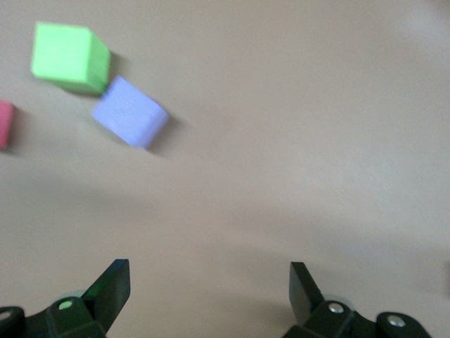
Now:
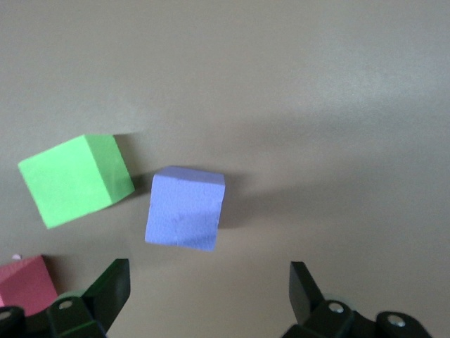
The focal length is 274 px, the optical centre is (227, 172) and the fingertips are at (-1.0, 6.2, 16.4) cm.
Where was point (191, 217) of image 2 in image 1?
[127, 112]
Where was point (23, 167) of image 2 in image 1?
[40, 27]
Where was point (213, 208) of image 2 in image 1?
[144, 115]
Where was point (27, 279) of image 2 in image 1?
out of view
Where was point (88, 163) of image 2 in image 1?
[83, 48]
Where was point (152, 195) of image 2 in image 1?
[112, 89]
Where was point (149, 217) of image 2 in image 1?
[101, 101]
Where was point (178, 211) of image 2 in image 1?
[121, 105]
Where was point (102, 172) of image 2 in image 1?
[89, 60]
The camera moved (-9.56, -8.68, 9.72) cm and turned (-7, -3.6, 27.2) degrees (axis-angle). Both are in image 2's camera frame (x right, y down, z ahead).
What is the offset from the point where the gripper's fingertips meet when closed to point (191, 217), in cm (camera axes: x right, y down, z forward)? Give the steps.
Match in image 1: (127, 112)
Lens distortion: small
With the camera's turn undone = (127, 112) rotated by (7, 3.6, -27.2) degrees = (119, 128)
Shift in y = 128 − 217 = -89 px
Pixels from centre = 128 − 172 = -44 px
Depth = (focal length × move down − pixels from centre × move ahead) / shift = (274 × (-8.68) − (-44) × 9.72) / (-89) = (-2378.32 − (-427.68)) / (-89) = -1950.64 / (-89) = 21.9 cm
Right of the camera = (x − centre x) × depth / focal length = (191 − 227) × 21.9 / 274 = -2.9 cm
Down from the camera = (y − centre y) × depth / focal length = (217 − 172) × 21.9 / 274 = 3.6 cm
Offset = (right, down, depth) − fingertips = (-2.9, 3.6, 21.9) − (-1.0, 6.2, 16.4) = (-1.9, -2.6, 5.5) cm
Between the fingers? no
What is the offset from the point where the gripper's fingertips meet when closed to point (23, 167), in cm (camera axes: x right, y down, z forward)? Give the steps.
Match in image 1: (40, 27)
Lens distortion: small
With the camera's turn undone = (40, 27) rotated by (7, 3.6, -27.2) degrees = (2, 92)
Shift in y = 92 − 167 = -75 px
Pixels from centre = 92 − 172 = -80 px
Depth = (focal length × move down − pixels from centre × move ahead) / shift = (274 × (-8.68) − (-80) × 9.72) / (-75) = (-2378.32 − (-777.6)) / (-75) = -1600.72 / (-75) = 21.3 cm
Right of the camera ≈ -16.1 cm
Down from the camera ≈ -0.4 cm
Offset = (right, down, depth) − fingertips = (-16.1, -0.4, 21.3) − (-1.0, 6.2, 16.4) = (-15.1, -6.6, 4.9) cm
Between the fingers? no
